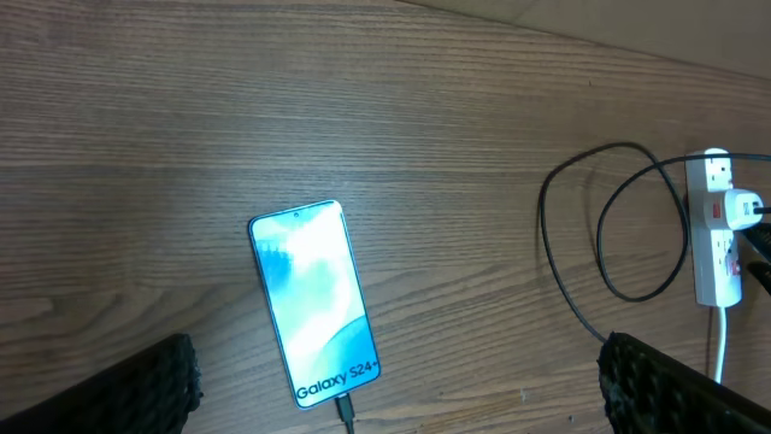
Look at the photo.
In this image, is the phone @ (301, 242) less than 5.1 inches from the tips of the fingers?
No

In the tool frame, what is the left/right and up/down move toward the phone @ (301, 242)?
Left 2.7 inches; down 3.3 inches

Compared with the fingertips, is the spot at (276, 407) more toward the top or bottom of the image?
Bottom

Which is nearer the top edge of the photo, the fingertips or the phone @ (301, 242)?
The phone @ (301, 242)

